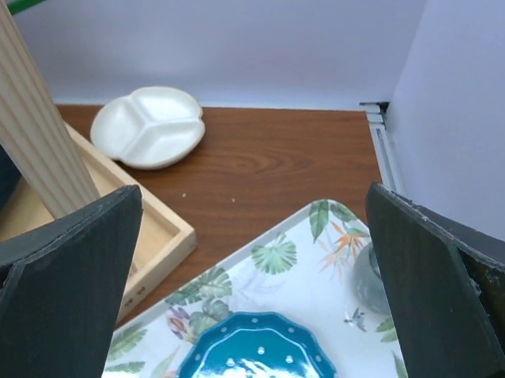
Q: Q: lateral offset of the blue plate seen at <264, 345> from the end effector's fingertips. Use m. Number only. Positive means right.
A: +0.012
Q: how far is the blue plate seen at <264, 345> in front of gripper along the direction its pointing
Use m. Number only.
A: 0.041
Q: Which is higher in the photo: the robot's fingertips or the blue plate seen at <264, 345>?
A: the robot's fingertips
